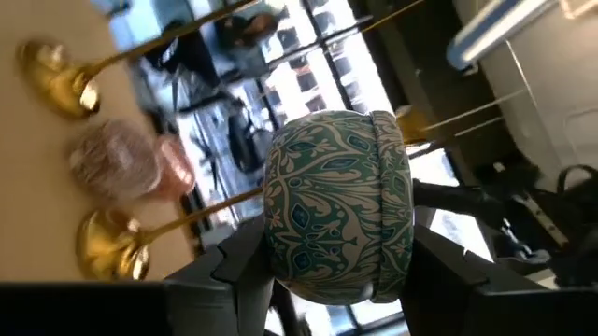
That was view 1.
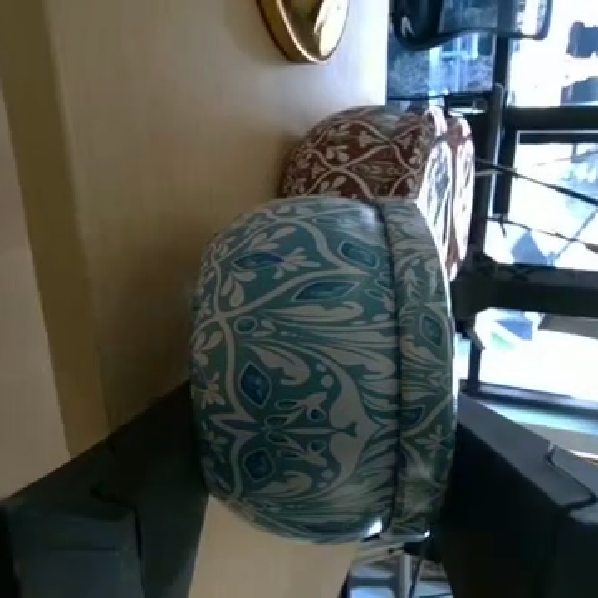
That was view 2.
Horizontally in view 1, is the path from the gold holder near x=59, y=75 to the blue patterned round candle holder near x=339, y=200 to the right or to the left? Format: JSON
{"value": "right"}
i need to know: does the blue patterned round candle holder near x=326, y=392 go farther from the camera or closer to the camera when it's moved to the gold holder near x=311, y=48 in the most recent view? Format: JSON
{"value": "farther"}
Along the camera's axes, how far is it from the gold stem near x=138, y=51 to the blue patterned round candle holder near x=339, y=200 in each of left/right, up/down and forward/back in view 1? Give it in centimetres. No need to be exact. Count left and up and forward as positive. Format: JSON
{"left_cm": -14, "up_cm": -10, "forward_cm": -16}
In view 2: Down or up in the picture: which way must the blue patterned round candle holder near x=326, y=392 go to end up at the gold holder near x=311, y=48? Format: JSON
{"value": "up"}
